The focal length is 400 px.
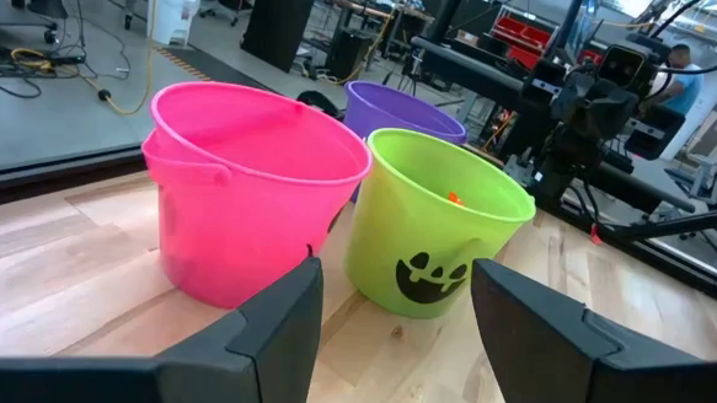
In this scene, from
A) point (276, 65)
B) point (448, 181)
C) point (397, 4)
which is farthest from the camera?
point (397, 4)

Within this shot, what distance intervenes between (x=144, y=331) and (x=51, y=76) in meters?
2.85

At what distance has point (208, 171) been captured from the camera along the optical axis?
0.664ft

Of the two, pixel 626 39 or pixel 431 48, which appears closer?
pixel 626 39

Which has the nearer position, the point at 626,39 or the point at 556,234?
the point at 626,39

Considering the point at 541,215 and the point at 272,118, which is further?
the point at 541,215

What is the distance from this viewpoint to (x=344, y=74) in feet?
15.66

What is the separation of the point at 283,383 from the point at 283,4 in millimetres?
4715

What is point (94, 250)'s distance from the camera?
0.28 meters

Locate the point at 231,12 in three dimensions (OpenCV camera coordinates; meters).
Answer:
(-1.733, -2.584, 5.464)

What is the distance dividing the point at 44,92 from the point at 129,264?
2543mm

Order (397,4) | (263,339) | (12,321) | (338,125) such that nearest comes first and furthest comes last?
(263,339), (12,321), (338,125), (397,4)

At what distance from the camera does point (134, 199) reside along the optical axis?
0.34 meters

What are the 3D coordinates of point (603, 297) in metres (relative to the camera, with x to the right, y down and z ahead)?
(0.300, 0.118, 0.480)

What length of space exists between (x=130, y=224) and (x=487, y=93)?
943 mm

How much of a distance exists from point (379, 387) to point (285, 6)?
4578 millimetres

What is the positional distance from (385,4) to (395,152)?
5269mm

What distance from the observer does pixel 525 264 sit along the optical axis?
0.48 metres

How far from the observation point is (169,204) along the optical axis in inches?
9.24

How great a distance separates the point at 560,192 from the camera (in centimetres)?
68.2

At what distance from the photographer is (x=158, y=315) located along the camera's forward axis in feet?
0.82

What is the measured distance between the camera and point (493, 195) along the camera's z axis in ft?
1.21

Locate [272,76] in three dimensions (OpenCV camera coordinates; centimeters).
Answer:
(-85.7, -124.3, 398.2)
